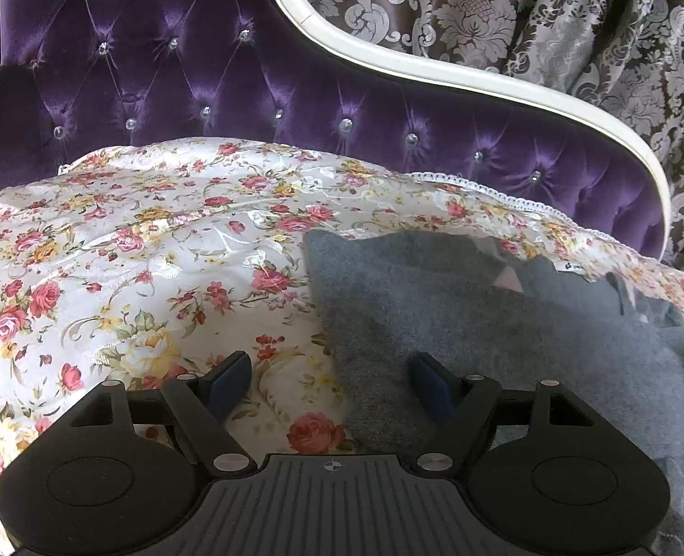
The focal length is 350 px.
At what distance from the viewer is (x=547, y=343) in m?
0.159

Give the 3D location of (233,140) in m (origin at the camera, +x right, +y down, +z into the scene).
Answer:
(-0.112, -0.143, 0.329)

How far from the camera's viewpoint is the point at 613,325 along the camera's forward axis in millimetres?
201

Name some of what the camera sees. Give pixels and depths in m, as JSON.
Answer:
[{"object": "tufted purple headboard", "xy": [243, 88], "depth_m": 0.373}, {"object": "floral bedspread", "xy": [150, 260], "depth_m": 0.176}]

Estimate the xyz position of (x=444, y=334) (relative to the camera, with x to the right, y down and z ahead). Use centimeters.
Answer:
(4.5, 2.5, 14.8)

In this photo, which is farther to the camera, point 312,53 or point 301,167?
point 312,53

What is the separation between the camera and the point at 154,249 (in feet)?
0.605

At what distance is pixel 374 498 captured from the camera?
0.168 feet

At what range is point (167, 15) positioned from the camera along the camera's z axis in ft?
0.967

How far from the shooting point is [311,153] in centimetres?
33.7

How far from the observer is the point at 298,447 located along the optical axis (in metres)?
0.112

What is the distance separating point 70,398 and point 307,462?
0.108m

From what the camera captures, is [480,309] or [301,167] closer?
[480,309]

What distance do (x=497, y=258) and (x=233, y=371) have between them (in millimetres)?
210

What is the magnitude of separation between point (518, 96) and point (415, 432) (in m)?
0.464

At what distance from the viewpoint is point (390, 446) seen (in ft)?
0.358

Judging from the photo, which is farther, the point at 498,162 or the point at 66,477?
the point at 498,162

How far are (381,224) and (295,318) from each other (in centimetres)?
13.7
